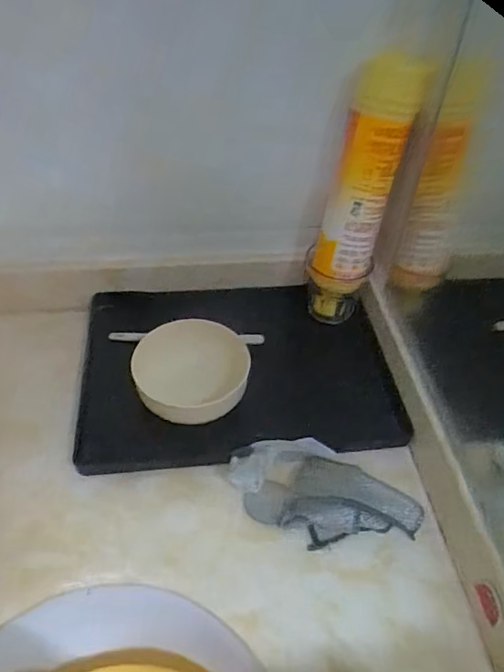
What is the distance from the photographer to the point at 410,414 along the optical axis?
1.568 ft

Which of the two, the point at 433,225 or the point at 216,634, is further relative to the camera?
the point at 433,225

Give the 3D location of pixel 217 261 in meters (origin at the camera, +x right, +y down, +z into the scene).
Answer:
(-0.038, -0.083, 0.586)

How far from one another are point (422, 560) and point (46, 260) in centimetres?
45.6

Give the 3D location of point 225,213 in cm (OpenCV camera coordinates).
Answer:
(-2.8, -12.6, 53.9)

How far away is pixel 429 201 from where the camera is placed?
492mm

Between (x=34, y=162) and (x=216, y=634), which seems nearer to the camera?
(x=216, y=634)

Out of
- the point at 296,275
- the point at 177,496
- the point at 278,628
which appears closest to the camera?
the point at 278,628

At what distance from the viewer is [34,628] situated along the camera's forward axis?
0.400 m

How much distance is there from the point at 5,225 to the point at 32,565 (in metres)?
0.324

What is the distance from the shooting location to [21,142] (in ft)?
1.524

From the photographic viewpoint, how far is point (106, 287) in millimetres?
574

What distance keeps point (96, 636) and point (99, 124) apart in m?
0.420

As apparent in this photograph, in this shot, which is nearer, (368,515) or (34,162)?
(368,515)

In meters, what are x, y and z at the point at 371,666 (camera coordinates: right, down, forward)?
(0.082, 0.227, 0.361)

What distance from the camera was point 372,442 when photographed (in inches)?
18.94

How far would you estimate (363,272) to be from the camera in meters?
0.536

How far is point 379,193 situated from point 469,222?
16.5 centimetres

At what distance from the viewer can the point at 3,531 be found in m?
0.415

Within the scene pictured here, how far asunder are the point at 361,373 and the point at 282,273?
15.0 cm

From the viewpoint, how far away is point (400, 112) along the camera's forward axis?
0.432 meters

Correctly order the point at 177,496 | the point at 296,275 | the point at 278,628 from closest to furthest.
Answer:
the point at 278,628 < the point at 177,496 < the point at 296,275

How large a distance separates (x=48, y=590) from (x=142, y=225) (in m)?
0.340
